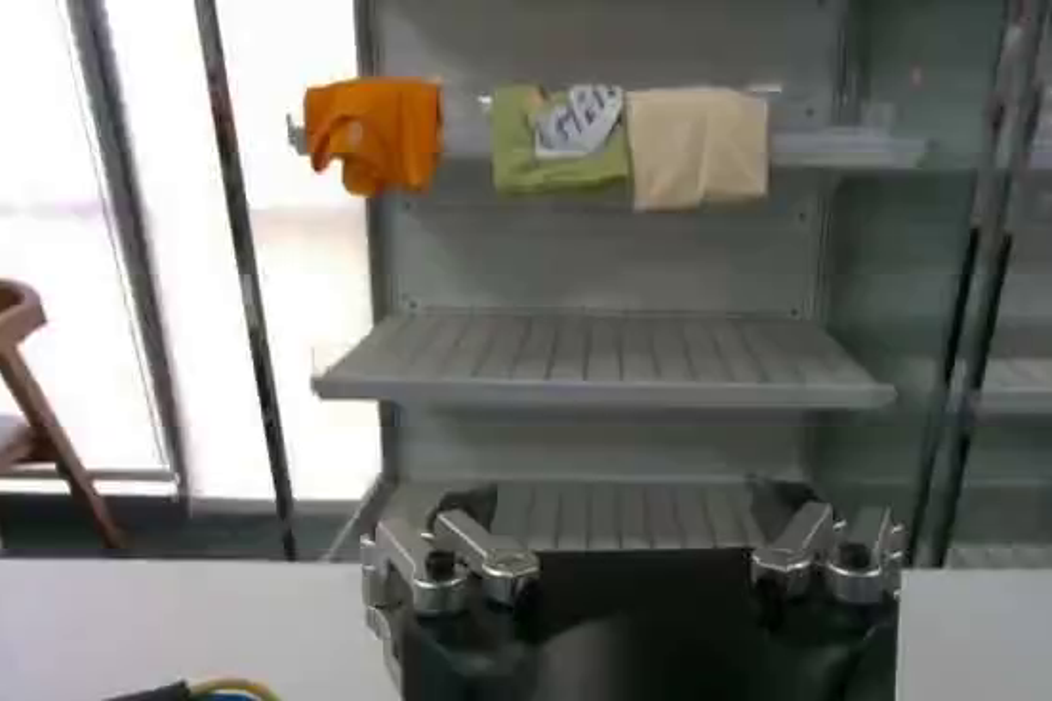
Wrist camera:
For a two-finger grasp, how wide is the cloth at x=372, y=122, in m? 0.183 m
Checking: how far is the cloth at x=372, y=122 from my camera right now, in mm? 846 mm
